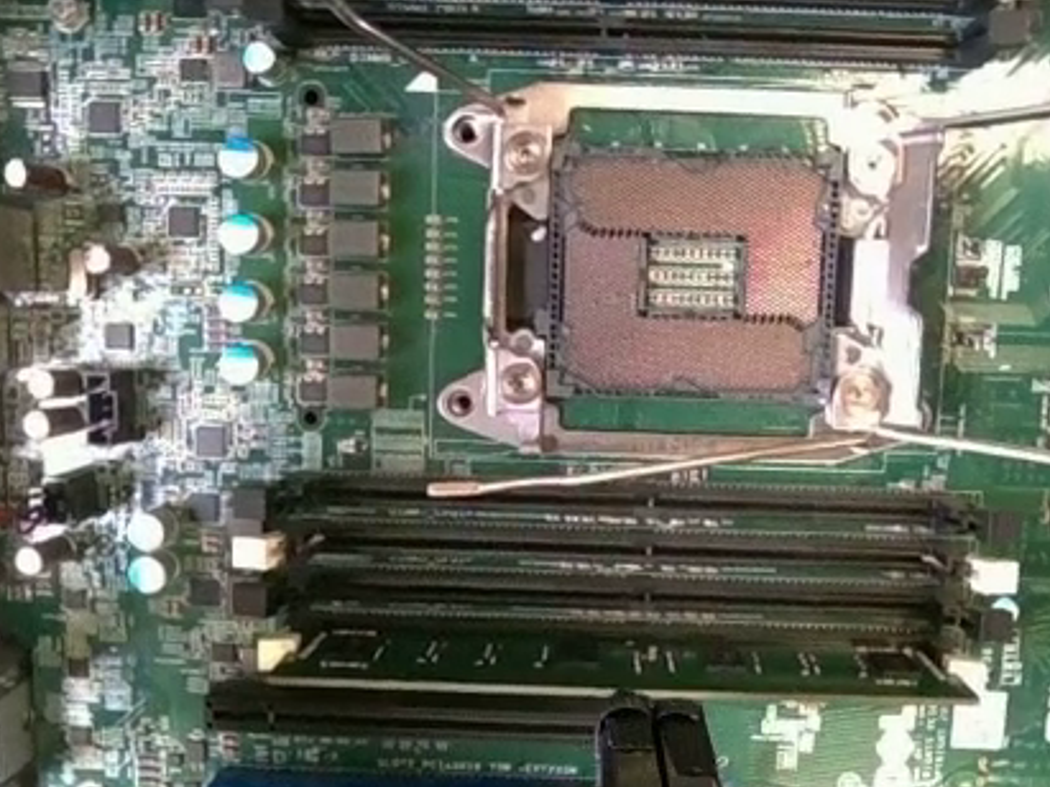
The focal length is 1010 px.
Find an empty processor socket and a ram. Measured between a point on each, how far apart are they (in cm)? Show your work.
Empty processor socket: pixel (685, 274), depth ≈ 20.9 cm
Ram: pixel (632, 655), depth ≈ 20.8 cm
Offset in the image plane ≈ 8.0 cm
Depth offset = 20.9 - 20.8 = 0.1 cm
Distance = sqrt(offset in the image plane^2 + depth offset^2) = sqrt(8.0^2 + 0.1^2) = 8.0 cm
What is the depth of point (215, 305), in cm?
21.2
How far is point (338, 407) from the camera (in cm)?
21.4
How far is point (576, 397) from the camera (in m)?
0.211
